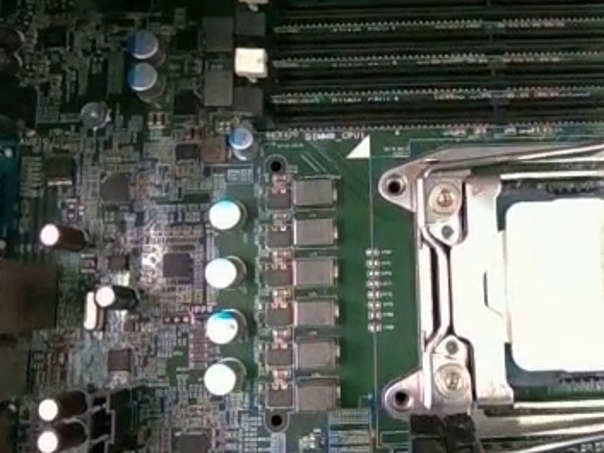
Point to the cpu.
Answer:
(587,277)

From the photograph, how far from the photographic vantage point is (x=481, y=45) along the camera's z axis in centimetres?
17.9

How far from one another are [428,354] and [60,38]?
0.439 feet

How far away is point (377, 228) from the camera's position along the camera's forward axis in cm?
18.1

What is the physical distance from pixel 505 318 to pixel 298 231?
0.057m

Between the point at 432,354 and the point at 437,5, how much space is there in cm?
9.5

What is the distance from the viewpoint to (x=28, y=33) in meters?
0.199

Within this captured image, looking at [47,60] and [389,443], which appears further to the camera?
[47,60]

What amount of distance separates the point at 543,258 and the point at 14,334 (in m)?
0.129

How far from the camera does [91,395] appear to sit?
6.78 inches

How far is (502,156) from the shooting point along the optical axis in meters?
0.175

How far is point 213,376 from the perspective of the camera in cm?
17.4

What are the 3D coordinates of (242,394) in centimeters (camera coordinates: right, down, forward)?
(-1.5, 4.3, 18.1)

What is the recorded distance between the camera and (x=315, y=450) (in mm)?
177

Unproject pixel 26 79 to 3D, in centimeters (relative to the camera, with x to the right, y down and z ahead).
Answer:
(-7.6, -4.1, 19.7)

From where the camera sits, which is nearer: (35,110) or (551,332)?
(551,332)

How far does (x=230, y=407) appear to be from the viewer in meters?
0.181

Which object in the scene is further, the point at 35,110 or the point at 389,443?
the point at 35,110
